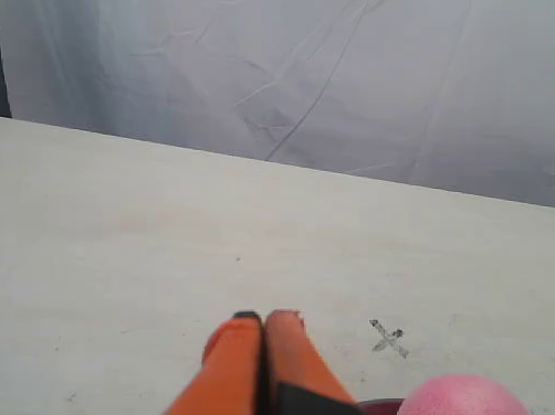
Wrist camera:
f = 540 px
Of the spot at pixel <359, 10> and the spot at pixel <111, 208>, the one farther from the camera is the spot at pixel <359, 10>.
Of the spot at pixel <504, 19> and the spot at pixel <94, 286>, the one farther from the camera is the spot at pixel <504, 19>.
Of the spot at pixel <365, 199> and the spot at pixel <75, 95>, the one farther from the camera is the spot at pixel <75, 95>.
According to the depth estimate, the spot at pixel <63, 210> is 51 centimetres from the camera.
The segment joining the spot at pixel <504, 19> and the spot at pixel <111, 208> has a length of 61 centimetres.
